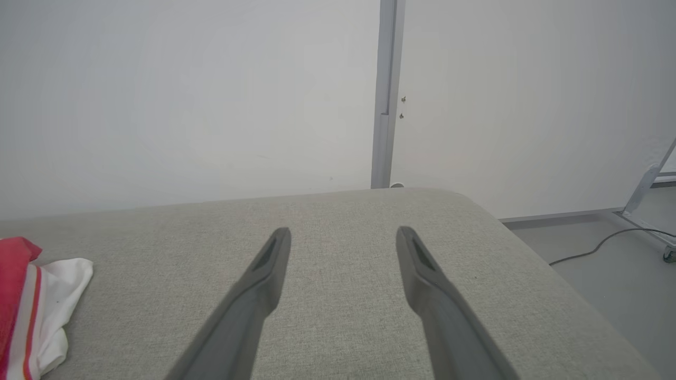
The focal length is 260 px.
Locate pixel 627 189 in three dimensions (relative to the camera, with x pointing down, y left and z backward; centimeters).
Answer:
(0.1, -108.8, -92.6)

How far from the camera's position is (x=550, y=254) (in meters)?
0.859

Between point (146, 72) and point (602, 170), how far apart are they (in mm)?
1329

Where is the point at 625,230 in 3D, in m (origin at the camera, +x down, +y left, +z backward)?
(0.153, -1.068, -0.915)

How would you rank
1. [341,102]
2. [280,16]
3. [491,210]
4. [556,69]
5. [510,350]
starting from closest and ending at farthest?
1. [510,350]
2. [280,16]
3. [341,102]
4. [556,69]
5. [491,210]

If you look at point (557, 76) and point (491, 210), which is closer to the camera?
point (557, 76)

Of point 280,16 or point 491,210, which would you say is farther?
point 491,210

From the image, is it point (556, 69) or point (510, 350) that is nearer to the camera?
point (510, 350)

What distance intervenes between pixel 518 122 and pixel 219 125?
77.5cm

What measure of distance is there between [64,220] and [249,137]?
336 millimetres

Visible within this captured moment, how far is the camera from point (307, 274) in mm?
283

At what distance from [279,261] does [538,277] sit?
326 millimetres

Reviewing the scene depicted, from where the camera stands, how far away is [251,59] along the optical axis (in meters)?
0.497

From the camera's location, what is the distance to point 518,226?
0.949 metres

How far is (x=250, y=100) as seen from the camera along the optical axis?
53.2cm

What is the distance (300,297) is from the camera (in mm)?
256

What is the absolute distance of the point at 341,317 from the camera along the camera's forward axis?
0.238m

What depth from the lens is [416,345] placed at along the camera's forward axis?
218 mm

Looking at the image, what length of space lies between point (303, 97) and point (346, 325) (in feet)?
1.486

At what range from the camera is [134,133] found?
51.5cm

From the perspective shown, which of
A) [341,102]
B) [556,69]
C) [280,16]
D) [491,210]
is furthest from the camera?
[491,210]

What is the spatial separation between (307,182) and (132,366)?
476 millimetres

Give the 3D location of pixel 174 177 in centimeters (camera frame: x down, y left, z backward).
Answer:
(-2.6, 35.7, -57.0)
